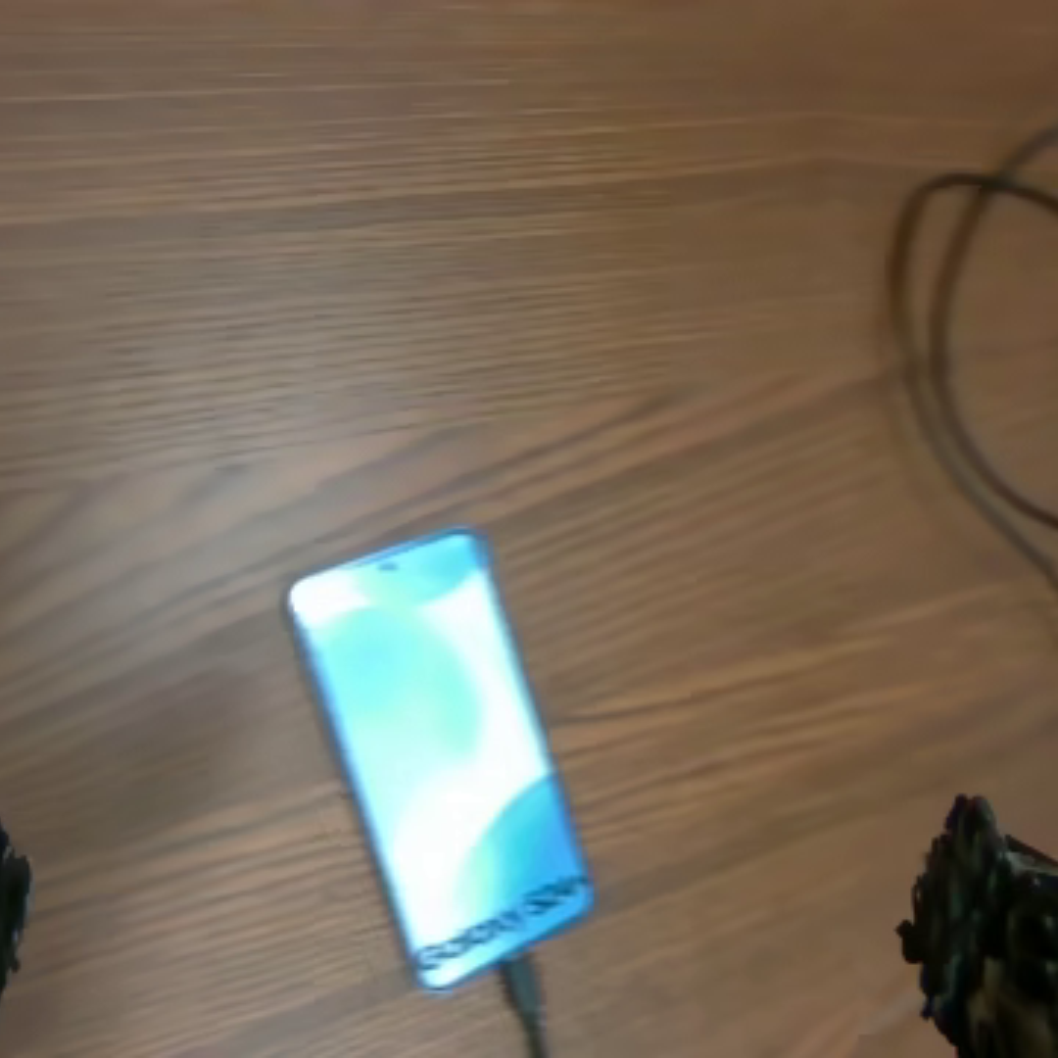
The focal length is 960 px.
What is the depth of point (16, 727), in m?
0.308
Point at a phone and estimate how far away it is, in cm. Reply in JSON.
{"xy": [401, 621], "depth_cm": 35.1}
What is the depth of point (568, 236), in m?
0.404
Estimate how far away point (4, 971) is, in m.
0.095
